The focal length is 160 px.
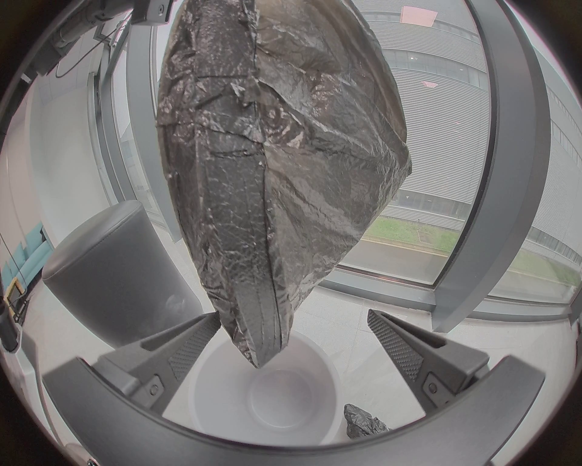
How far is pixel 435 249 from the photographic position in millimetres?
390

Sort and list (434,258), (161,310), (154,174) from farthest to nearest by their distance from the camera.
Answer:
(154,174), (434,258), (161,310)

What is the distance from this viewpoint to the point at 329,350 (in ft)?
1.247

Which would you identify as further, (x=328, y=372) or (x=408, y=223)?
(x=408, y=223)

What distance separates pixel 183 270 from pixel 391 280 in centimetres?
93.8

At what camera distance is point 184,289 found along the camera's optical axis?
14.90 inches

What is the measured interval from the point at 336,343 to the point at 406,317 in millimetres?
261

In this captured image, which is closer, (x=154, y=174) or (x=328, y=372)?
(x=328, y=372)

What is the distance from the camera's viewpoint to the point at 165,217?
0.824m

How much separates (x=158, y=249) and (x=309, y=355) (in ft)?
1.302

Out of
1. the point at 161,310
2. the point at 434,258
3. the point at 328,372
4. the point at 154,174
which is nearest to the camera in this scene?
the point at 328,372

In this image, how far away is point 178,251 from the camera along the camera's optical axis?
2.754 ft

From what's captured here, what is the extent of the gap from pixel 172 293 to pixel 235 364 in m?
0.229

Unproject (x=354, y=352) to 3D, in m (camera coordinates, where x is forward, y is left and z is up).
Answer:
(0.365, -0.185, -0.338)

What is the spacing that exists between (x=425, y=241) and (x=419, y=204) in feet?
0.410

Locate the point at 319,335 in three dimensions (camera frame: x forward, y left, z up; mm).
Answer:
(424, -90, -308)

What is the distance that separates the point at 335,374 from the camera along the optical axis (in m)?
0.171

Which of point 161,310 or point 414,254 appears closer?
point 161,310

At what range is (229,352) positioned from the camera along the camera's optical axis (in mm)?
235

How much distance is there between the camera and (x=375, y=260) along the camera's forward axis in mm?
518

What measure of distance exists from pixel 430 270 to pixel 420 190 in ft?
0.942

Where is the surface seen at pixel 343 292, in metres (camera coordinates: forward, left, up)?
(0.537, -0.194, -0.212)

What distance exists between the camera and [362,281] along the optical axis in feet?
1.707
